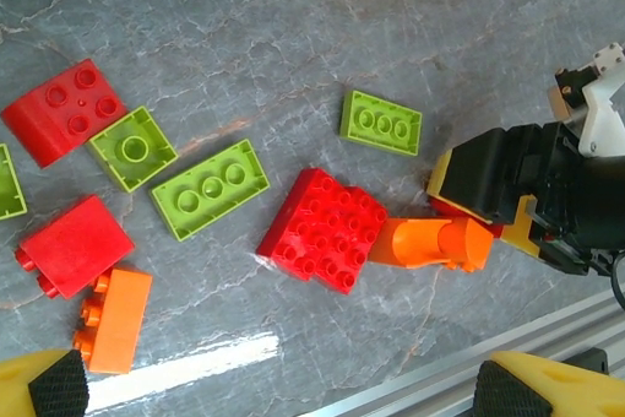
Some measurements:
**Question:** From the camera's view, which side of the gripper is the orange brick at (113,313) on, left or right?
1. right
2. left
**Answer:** 2

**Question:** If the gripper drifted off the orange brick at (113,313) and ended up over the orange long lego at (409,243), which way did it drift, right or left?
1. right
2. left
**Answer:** 1

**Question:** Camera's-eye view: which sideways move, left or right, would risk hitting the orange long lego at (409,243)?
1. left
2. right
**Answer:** 2

